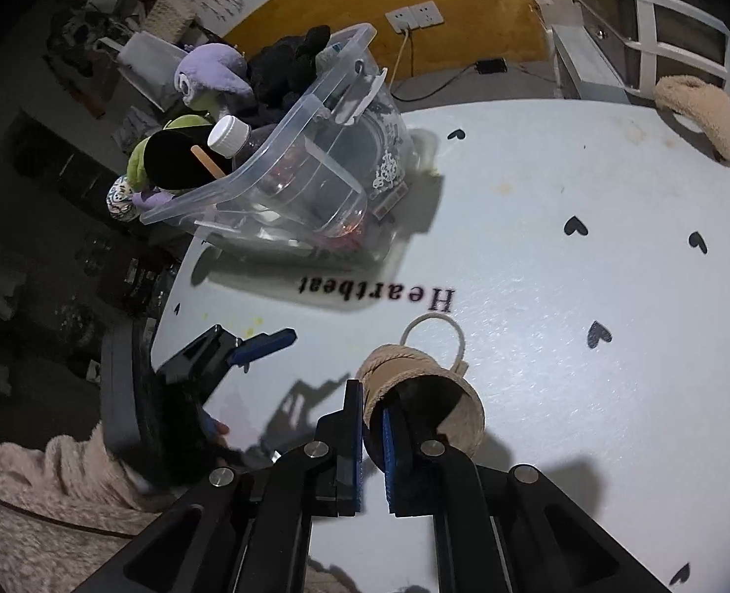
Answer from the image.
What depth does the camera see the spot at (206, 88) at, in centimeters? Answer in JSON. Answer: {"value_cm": 30}
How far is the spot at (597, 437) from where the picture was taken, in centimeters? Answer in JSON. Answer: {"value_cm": 18}
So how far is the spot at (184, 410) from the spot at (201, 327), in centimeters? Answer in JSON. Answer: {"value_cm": 39}
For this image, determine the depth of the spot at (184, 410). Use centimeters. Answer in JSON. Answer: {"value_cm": 18}
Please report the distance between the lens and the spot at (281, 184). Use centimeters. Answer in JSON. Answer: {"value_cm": 22}
